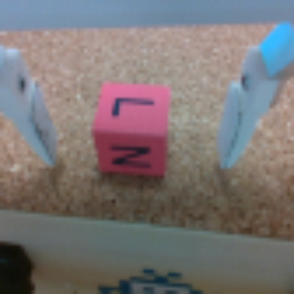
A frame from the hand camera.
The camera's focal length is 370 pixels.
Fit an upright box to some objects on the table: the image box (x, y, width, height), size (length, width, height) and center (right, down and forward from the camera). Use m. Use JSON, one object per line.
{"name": "pink letter cube", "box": [94, 84, 78, 91], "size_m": [0.036, 0.034, 0.036], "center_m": [-0.006, -0.008, 0.194]}

